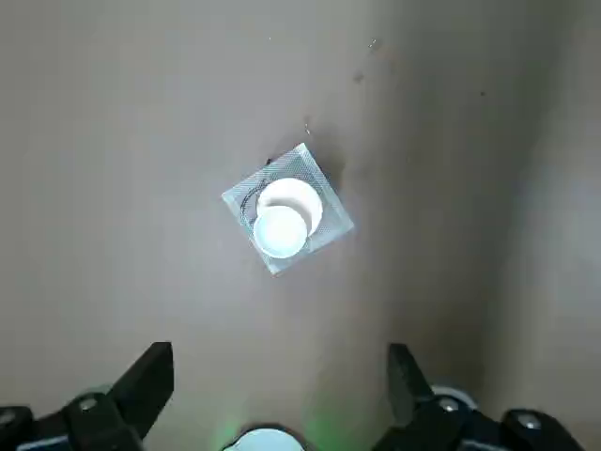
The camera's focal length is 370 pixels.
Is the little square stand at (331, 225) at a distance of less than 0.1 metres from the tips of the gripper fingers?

No

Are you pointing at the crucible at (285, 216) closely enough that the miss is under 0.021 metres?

No

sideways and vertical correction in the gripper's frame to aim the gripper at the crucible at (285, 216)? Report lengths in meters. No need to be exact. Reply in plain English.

Move 0.02 metres to the left and 0.03 metres up.

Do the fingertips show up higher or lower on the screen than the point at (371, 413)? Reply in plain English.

The fingertips are higher in the picture.

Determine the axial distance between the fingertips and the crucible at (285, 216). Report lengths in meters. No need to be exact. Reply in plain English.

Still 0.30 metres.

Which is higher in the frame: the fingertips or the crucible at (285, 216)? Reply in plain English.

The crucible at (285, 216) is higher in the frame.

